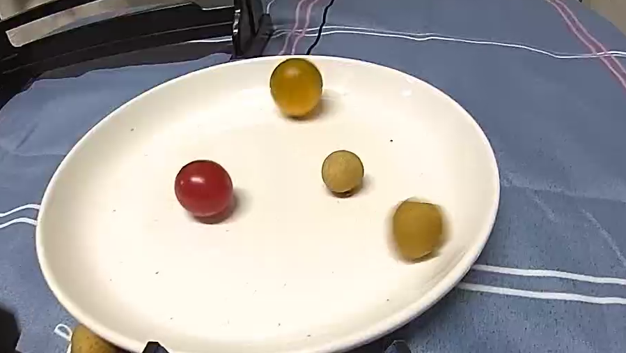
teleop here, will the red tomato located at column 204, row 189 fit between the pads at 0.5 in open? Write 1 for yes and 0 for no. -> 0
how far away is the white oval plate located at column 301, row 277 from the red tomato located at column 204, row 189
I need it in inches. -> 2.7 in.
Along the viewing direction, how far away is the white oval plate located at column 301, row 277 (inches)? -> 7.9 in.
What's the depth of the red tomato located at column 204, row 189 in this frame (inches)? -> 8.6 in.
